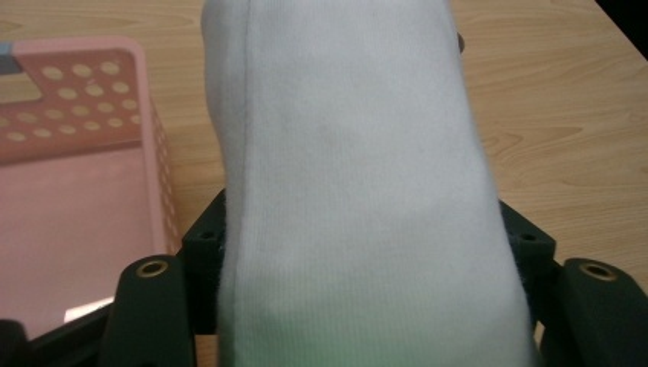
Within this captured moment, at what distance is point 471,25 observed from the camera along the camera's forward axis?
1.247 feet

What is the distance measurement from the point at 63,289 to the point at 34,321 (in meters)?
0.021

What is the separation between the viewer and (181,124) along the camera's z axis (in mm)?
270

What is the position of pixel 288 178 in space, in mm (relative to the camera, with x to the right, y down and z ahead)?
(-7, -1, 67)

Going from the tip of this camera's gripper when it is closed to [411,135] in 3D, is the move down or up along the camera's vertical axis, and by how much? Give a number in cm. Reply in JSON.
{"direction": "up", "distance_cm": 1.8}

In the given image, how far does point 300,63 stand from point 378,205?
35 mm

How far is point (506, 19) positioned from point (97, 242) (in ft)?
1.548

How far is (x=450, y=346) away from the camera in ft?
0.198

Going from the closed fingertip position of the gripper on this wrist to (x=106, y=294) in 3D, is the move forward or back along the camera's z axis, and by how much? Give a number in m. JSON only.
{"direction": "forward", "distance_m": 0.092}

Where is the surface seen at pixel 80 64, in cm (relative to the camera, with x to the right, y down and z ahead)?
(-14.2, -6.9, 19.2)

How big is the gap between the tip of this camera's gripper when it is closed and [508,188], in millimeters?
225

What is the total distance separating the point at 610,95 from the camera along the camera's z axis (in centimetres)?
35.4

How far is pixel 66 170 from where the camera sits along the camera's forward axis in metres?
0.237

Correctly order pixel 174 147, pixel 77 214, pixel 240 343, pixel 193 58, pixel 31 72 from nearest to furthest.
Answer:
pixel 240 343 < pixel 31 72 < pixel 77 214 < pixel 174 147 < pixel 193 58

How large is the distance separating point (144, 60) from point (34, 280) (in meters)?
0.152

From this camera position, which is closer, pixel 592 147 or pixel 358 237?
pixel 358 237

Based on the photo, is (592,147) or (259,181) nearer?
(259,181)

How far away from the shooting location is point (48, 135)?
227 millimetres

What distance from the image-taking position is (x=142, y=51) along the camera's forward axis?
192 mm

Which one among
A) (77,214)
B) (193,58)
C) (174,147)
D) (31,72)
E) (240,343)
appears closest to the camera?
(240,343)

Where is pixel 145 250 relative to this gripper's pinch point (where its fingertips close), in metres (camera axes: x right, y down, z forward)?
(-0.128, 0.037, 0.106)

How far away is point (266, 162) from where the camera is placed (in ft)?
0.225

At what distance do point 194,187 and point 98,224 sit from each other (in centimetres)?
6.6

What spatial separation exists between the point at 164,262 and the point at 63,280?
0.620ft

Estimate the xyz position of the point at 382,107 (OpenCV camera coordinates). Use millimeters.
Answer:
(13, -16, 72)

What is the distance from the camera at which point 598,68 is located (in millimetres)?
373

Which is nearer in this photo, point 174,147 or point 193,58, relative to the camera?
point 174,147
